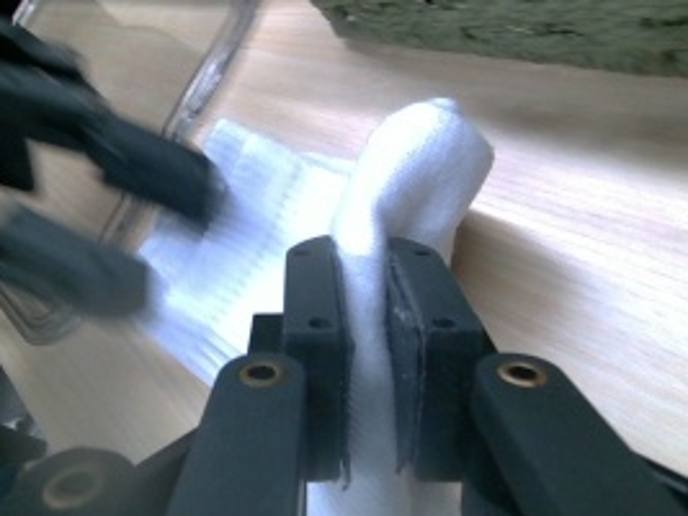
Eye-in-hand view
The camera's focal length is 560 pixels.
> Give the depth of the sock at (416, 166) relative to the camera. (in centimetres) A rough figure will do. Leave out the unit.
11
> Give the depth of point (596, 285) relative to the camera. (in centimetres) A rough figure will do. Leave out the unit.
13
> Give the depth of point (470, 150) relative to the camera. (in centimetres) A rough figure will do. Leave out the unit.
11
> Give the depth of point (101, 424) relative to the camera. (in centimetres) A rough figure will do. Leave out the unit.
21
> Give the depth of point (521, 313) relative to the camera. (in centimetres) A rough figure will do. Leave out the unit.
14
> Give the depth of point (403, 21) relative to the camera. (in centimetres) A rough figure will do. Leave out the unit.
18
